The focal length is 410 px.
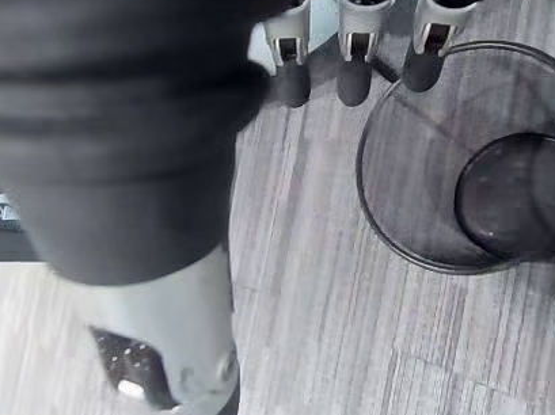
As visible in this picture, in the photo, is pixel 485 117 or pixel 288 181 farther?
pixel 288 181

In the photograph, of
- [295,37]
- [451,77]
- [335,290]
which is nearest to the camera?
[295,37]

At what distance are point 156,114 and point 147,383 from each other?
4.2 centimetres

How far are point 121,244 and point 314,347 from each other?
2.255ft

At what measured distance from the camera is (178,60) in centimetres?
4.7

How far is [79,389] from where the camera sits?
1205mm

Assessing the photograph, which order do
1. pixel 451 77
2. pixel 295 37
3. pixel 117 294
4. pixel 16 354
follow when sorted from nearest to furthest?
pixel 117 294
pixel 295 37
pixel 451 77
pixel 16 354

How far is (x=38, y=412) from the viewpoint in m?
1.359

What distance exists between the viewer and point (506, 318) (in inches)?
20.36

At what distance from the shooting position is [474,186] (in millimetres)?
573

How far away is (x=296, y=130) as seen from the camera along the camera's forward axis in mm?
818

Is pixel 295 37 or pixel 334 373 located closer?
pixel 295 37

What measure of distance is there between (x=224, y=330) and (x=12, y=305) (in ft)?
6.521

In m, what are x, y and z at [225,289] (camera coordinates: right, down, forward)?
(-0.008, 0.013, 0.066)

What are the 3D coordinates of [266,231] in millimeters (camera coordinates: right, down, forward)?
(-21, 46, 821)

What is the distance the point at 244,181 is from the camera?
2.946ft

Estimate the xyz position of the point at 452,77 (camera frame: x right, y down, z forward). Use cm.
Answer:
(22.1, -16.4, 50.4)

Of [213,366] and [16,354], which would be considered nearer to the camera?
[213,366]

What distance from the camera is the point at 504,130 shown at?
544 mm

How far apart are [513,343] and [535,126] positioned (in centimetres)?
27.8

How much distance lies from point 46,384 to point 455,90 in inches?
58.21

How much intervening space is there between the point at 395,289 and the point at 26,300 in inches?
60.28

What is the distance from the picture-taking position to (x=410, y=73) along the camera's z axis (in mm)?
154
